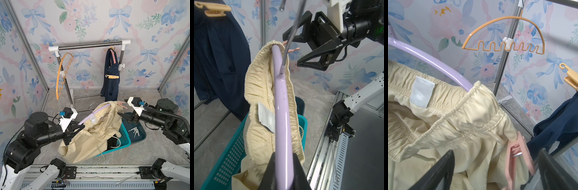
Prompt: Robot: what's my move to the cream shorts at (x=452, y=118) in my own frame, on all axes, in metres? A rough figure will do.
Response: 0.05 meters to the left, 0.01 meters up, 0.03 meters forward

Prompt: What about the pink clothespin at (x=518, y=154), within 0.01 meters of the jaw tips? (Y/N)
Response: N

